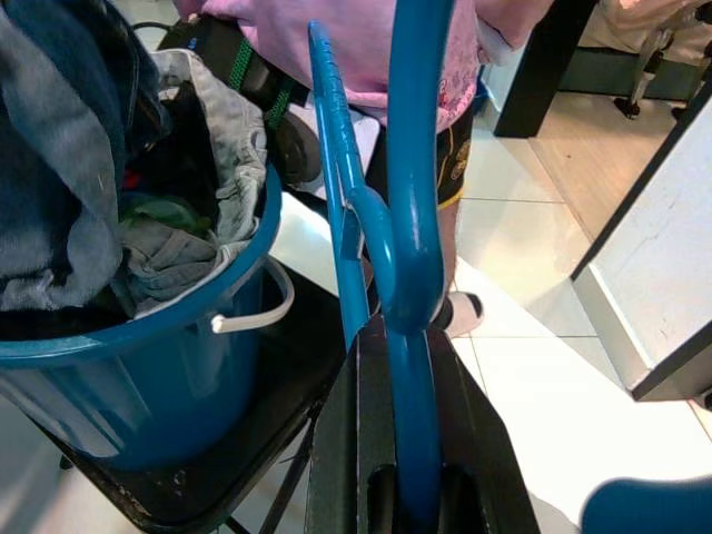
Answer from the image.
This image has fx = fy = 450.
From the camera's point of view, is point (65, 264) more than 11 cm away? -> yes
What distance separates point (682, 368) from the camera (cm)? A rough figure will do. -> approximately 100 cm
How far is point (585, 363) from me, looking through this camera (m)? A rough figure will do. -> approximately 1.18 m
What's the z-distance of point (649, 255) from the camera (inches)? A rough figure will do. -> approximately 43 in
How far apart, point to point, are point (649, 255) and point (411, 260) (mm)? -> approximately 1259 mm
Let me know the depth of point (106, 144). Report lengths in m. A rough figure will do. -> approximately 0.22 m
